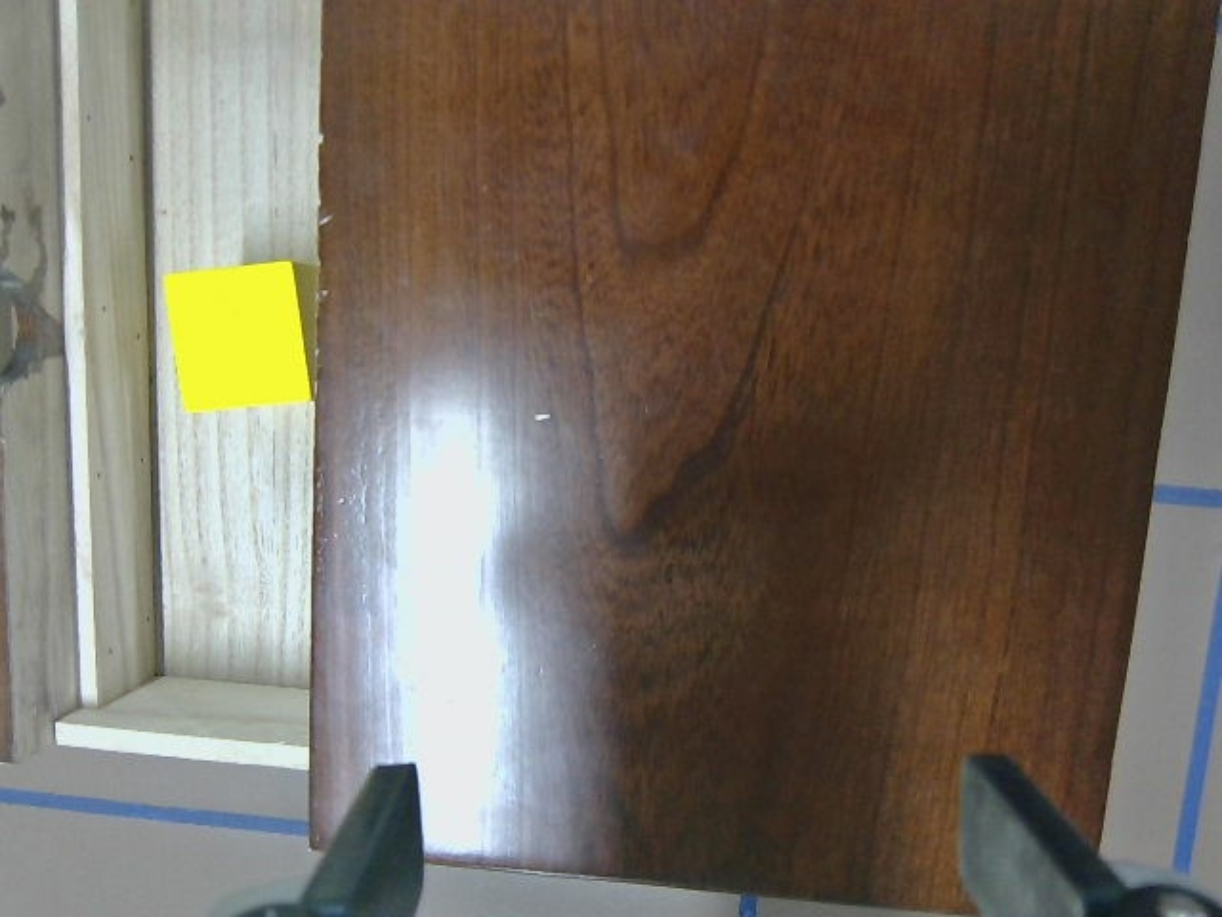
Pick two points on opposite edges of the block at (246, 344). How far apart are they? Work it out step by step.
Actual size ≈ 5.1 cm
Endpoints: (239, 265), (252, 408)
Size in pixels = √((252 − 239)² + (408 − 265)²) = 144 px
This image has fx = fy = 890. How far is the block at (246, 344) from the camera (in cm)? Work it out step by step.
Depth = focal length × actual size ÷ size in pixels = 890 × 5.1 ÷ 144 = 31.5 cm
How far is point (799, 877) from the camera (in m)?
0.290
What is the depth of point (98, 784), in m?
0.540
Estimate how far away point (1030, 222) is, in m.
0.259
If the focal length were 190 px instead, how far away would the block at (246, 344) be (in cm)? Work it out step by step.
Depth = focal length × actual size ÷ size in pixels = 190 × 5.1 ÷ 144 = 6.7 cm
